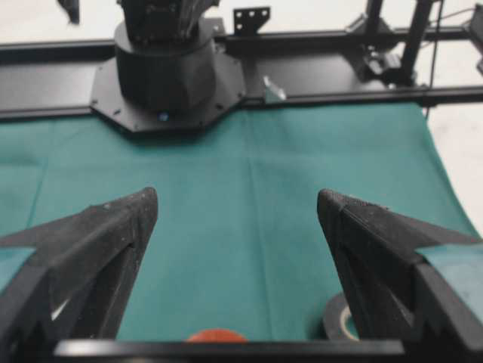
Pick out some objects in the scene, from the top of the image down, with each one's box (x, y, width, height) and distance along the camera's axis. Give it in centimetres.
black tape roll: [323, 293, 35, 48]; 41.4 cm
red round object: [187, 329, 61, 14]; 39.8 cm

